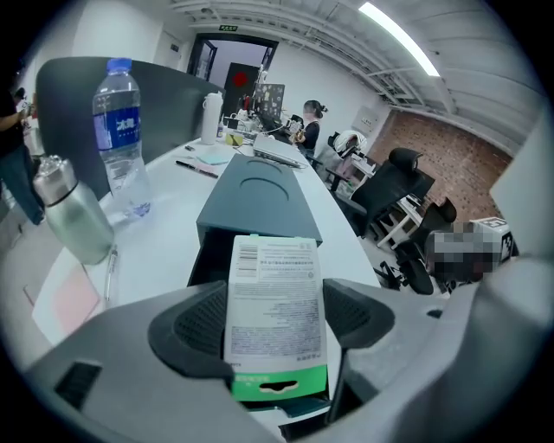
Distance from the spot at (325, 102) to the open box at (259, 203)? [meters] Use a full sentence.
Between the open box at (259, 203) and the spot at (325, 102), the distance is 3.928 m.
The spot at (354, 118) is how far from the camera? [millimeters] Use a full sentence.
From the lens, the spot at (354, 118) is about 2720 mm away.
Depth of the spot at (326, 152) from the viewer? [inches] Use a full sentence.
The spot at (326, 152) sits 66.1 in from the camera.
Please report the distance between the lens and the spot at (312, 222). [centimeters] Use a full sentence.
In this image, the depth of the spot at (312, 222) is roughly 18.1 cm.
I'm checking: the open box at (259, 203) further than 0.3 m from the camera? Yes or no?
No.
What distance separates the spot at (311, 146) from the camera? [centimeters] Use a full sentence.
The range from the camera to the spot at (311, 146) is 143.8 cm.
